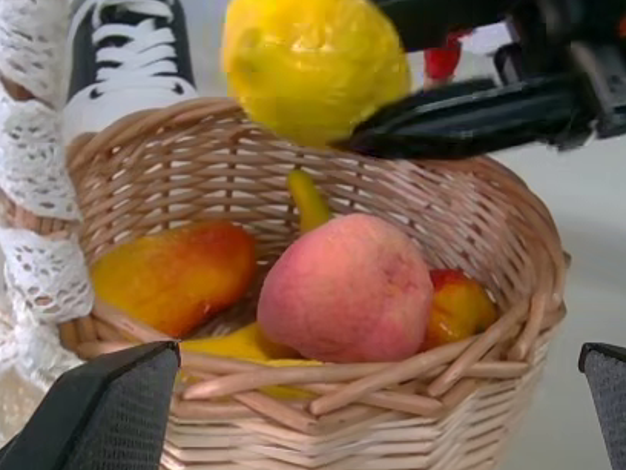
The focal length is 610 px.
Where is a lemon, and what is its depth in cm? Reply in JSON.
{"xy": [313, 60], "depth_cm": 16.1}
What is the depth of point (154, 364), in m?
0.093
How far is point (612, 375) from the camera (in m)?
0.095
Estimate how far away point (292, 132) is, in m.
0.180
